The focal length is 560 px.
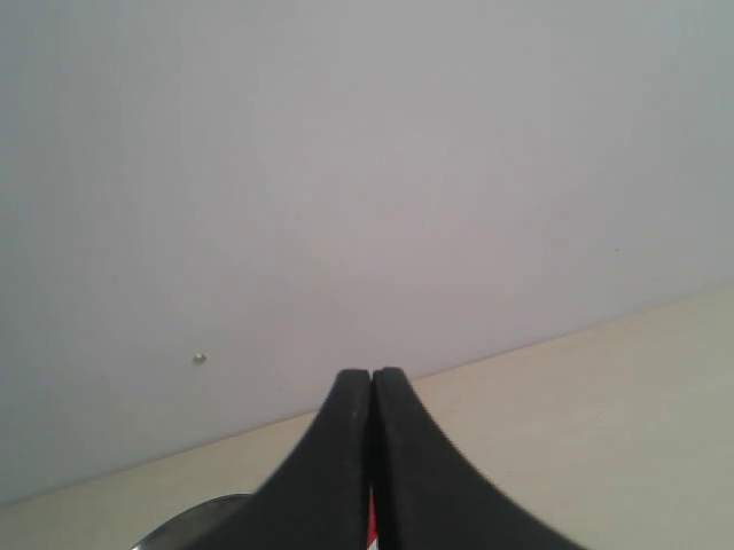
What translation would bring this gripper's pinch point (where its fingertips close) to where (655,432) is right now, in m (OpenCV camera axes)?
(0.234, 0.113, 0.342)

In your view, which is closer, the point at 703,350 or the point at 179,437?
the point at 703,350

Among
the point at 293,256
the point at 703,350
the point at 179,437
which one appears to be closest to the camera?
the point at 703,350

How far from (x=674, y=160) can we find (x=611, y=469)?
13.33 inches

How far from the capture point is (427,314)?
695 mm

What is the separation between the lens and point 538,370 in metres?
0.623

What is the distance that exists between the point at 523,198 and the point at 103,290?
54.1 centimetres

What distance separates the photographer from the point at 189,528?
1.945 feet

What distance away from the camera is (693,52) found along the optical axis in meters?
0.570

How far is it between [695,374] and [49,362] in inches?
30.78

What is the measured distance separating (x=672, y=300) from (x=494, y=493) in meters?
0.666

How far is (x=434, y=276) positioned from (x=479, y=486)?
1.992 feet

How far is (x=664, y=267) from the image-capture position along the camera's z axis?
640 mm

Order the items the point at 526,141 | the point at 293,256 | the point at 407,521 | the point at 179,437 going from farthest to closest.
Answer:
1. the point at 179,437
2. the point at 293,256
3. the point at 526,141
4. the point at 407,521

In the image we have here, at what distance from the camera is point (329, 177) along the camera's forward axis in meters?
0.658

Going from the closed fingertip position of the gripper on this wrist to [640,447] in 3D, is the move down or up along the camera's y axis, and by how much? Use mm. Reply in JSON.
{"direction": "down", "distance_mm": 122}

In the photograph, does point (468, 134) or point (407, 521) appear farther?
point (468, 134)

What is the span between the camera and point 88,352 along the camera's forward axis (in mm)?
775

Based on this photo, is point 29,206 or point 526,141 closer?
point 526,141

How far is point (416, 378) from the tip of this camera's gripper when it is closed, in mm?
618

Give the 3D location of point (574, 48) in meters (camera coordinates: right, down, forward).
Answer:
(0.214, -0.208, 0.583)

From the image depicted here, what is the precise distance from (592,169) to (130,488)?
2.325 ft

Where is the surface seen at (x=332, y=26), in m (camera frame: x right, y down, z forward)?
(-0.035, -0.240, 0.606)

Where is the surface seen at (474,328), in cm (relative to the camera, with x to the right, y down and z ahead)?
(13.4, 9.3, 69.2)

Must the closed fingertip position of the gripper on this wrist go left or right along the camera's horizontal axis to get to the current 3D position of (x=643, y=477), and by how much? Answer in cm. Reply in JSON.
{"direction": "right", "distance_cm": 20.5}

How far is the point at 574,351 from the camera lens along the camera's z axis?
63.1 cm

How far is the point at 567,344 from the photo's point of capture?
0.650 m
